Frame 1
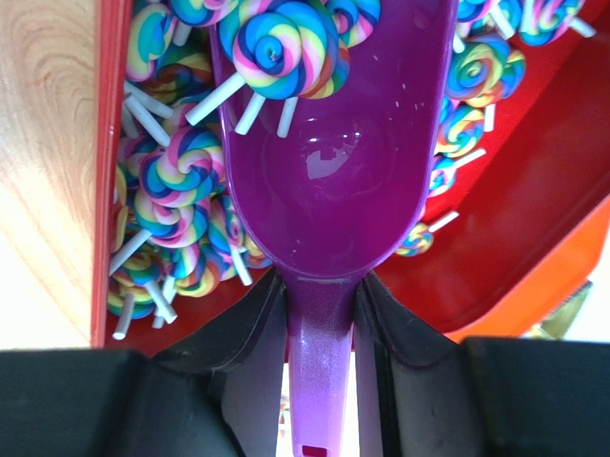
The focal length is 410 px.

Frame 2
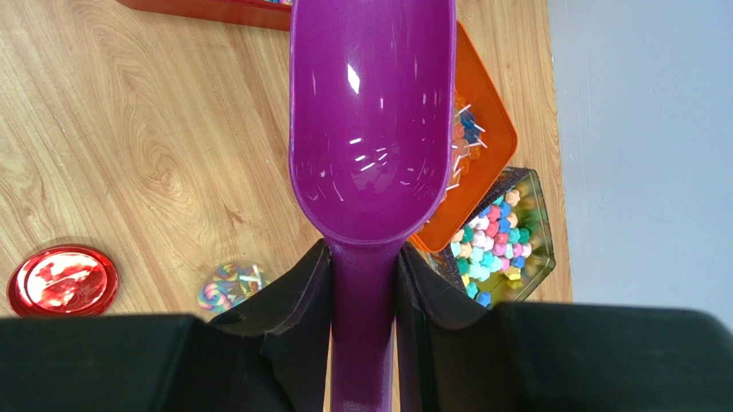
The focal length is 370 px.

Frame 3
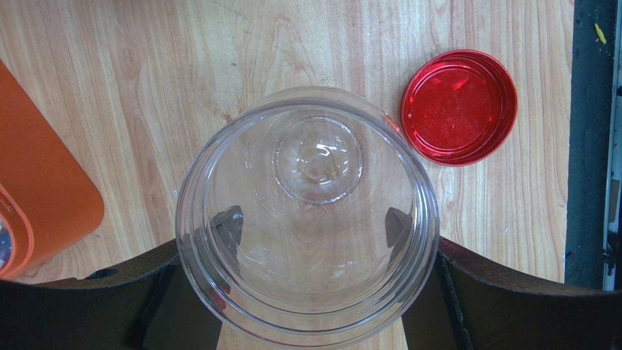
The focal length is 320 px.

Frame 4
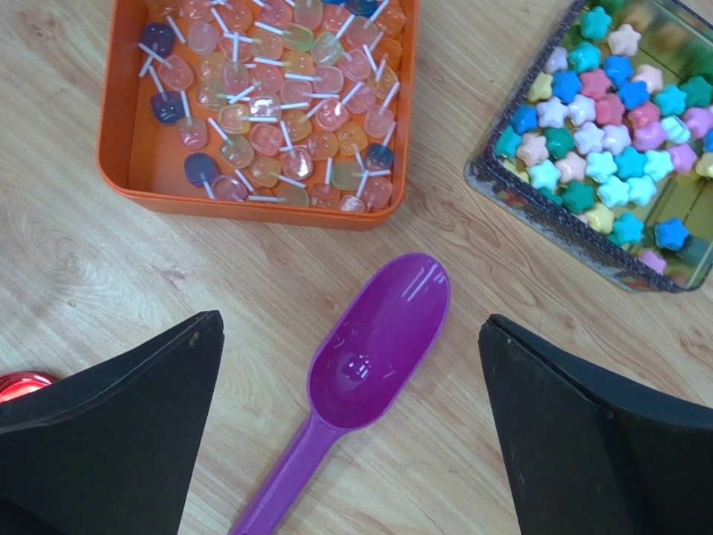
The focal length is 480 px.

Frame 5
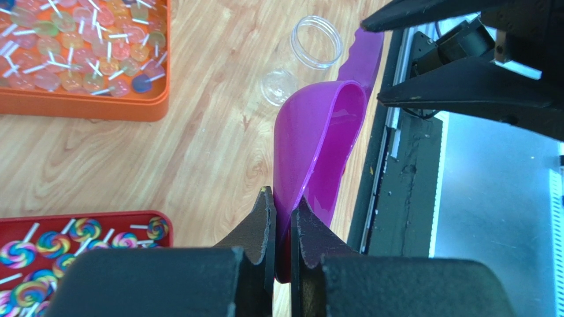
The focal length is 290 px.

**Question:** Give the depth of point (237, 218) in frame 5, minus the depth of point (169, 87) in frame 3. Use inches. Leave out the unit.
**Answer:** 6.9

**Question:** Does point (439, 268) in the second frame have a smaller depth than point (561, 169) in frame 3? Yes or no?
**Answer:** No

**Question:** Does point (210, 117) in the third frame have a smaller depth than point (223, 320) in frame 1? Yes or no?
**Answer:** No

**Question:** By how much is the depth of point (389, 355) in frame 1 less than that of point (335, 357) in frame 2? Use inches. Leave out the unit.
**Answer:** 2.2

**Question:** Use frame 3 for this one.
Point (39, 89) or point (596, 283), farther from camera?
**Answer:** point (596, 283)

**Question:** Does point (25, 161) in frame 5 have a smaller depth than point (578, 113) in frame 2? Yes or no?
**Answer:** Yes

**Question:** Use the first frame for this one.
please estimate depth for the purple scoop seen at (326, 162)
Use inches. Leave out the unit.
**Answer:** 4.4

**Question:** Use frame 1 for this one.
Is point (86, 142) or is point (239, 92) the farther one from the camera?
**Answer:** point (86, 142)

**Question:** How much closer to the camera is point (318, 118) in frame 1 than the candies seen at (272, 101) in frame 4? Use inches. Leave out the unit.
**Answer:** 8.8

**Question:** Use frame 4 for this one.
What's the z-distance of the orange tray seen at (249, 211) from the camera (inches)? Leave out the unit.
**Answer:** 11.8

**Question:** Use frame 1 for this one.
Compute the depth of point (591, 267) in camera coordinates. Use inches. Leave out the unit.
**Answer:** 15.7

